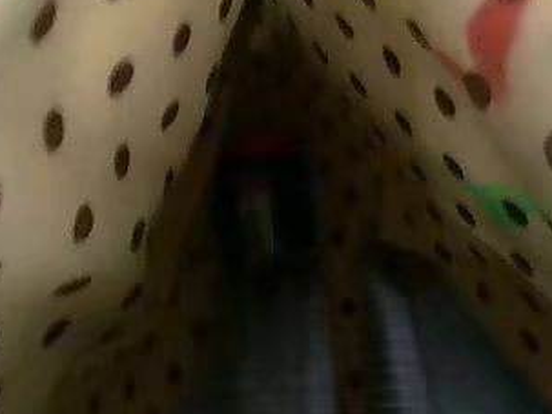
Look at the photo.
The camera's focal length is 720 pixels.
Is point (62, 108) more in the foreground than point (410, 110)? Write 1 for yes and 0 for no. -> 1
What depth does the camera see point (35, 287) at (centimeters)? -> 7.0
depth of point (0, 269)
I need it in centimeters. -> 6.5
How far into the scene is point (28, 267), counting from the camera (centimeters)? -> 6.8
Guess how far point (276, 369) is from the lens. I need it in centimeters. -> 6.7
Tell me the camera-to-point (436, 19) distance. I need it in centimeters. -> 6.8
